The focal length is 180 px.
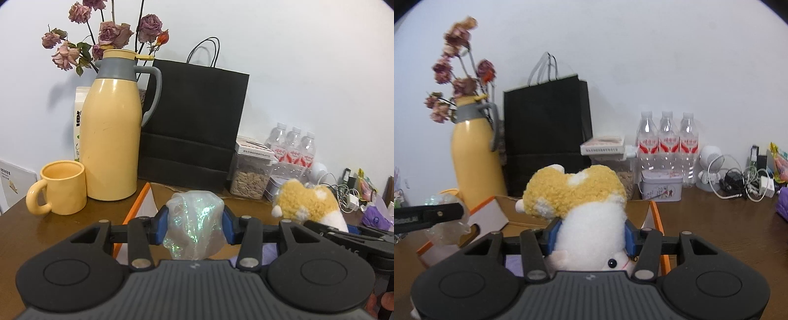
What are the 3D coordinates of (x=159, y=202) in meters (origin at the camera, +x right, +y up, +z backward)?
(-0.068, -0.073, -0.336)

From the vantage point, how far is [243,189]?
0.491m

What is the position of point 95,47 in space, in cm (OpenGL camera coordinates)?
(-22.4, 26.2, -30.5)

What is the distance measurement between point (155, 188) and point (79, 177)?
0.147 metres

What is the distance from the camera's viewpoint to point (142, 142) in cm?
47.1

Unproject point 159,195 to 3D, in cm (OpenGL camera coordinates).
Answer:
(-6.6, -5.7, -33.1)

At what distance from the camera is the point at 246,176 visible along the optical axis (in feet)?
1.573

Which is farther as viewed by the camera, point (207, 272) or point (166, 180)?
point (166, 180)

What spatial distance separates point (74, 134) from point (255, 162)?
0.477 m

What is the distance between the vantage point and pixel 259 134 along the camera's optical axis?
573 millimetres

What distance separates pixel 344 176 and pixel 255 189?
0.480 metres

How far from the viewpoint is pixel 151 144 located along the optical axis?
1.550 ft

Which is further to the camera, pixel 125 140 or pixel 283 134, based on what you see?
pixel 283 134

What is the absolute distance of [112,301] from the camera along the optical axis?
37 millimetres

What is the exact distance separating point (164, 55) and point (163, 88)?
154mm

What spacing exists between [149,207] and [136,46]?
1.176 ft

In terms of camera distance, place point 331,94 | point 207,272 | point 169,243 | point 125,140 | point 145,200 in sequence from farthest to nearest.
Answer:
point 331,94 → point 125,140 → point 145,200 → point 169,243 → point 207,272

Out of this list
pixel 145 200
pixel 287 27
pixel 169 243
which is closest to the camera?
pixel 169 243

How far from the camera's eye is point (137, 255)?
64mm

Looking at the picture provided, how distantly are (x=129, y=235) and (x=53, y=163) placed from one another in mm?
341

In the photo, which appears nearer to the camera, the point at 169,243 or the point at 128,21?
the point at 169,243

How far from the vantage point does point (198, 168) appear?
485mm

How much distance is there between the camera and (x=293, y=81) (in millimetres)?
510
